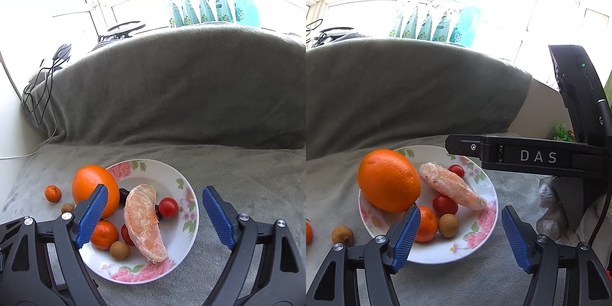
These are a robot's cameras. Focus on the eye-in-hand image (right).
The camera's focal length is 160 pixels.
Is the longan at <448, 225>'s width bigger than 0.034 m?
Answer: No
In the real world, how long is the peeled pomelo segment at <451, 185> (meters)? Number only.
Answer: 0.101
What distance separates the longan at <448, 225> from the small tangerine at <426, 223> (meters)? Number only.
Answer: 0.027
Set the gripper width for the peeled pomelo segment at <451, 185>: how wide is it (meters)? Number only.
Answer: 0.027
